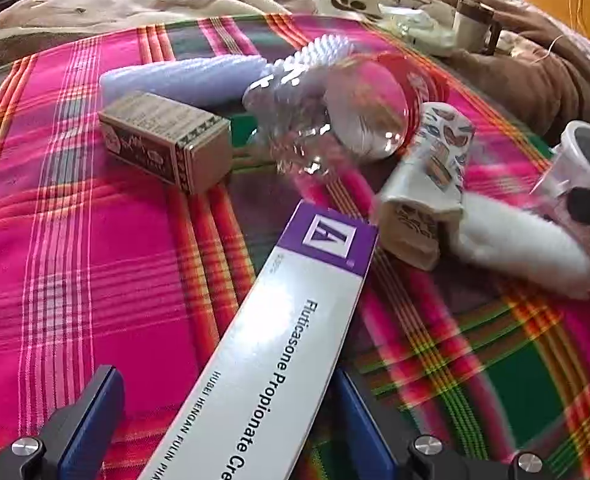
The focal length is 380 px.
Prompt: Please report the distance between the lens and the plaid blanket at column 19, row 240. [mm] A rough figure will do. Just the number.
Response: 148

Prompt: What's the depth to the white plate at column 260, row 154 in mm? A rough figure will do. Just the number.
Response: no white plate in view

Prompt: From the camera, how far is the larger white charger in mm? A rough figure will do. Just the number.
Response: not in the image

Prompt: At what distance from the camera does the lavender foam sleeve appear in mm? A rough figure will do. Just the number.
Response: 212

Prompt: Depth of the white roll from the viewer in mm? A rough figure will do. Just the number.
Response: 161

